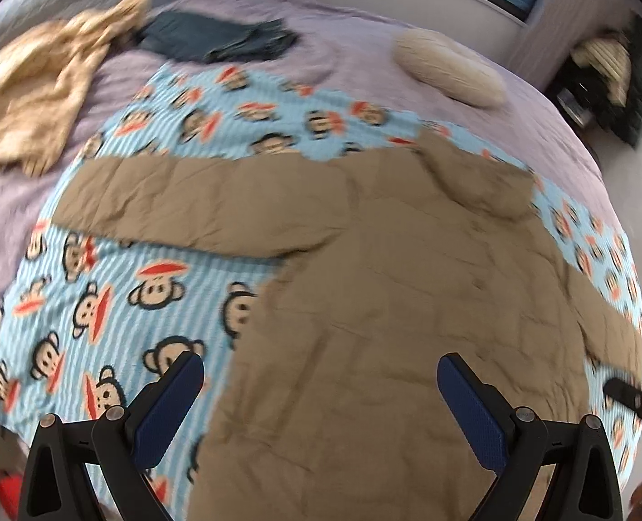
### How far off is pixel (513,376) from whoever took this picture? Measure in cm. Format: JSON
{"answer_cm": 26.8}

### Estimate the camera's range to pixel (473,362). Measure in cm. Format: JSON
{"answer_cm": 27.6}

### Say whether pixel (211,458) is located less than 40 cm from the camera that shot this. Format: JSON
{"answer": true}

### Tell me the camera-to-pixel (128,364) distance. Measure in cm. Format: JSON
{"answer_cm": 24.1}

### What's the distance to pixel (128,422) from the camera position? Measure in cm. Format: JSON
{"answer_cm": 5.9}

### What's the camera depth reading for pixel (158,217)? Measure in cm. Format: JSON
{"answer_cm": 31.1}

